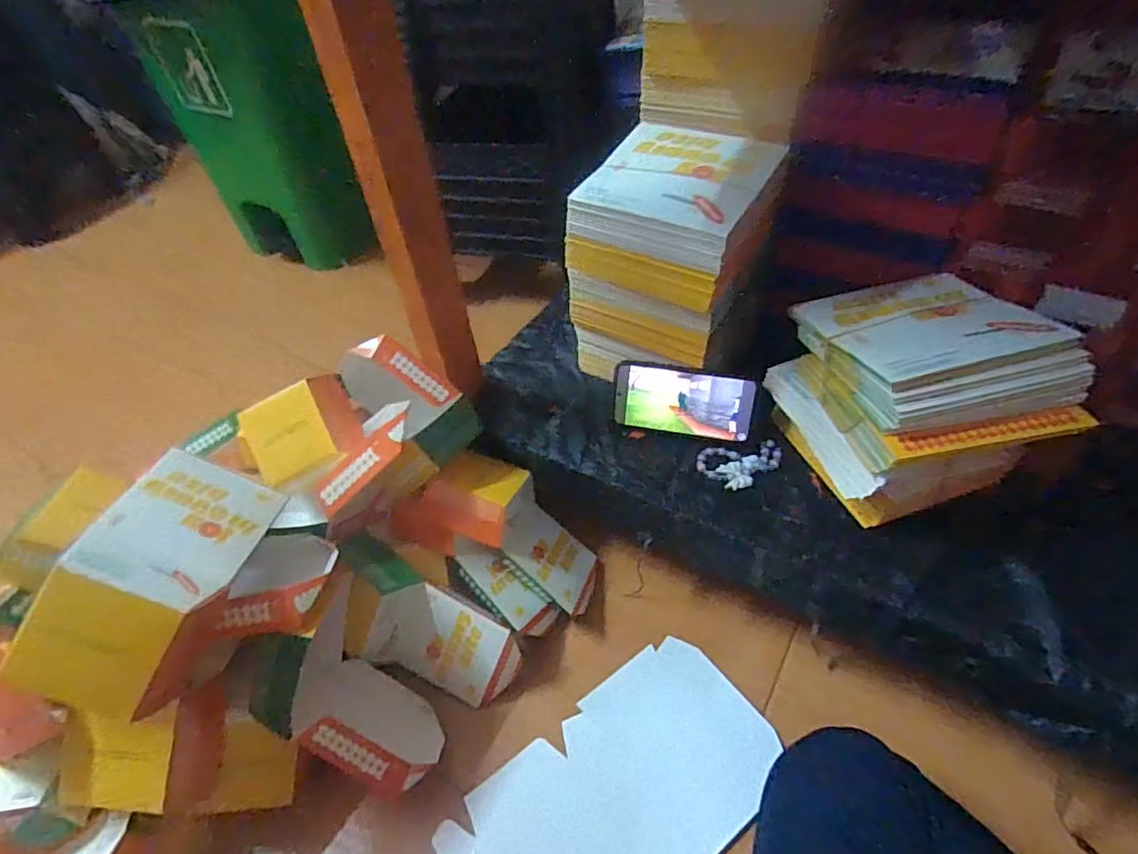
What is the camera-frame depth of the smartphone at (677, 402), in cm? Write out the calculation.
Edge pixels: (614, 392), (753, 411)
True span across the line of sight ≈ 15.9 cm
Span in the image = √((753 - 614)² + (411 - 392)²) = 140 px
Focal length ≈ 580 px
Distance = focal length · true span / span in the image = 580 · 15.9 / 140 = 65.9 cm
